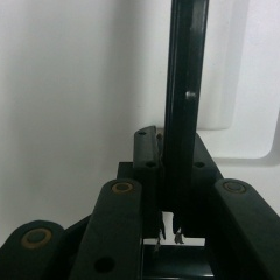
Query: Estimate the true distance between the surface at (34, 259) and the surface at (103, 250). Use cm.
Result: 1.4 cm
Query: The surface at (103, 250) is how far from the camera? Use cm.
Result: 5.3 cm
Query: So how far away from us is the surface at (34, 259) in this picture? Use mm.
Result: 53 mm
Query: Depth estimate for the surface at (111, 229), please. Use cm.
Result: 5.9 cm
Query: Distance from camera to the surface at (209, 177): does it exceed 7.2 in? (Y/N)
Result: N
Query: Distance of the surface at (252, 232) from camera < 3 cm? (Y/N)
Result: N
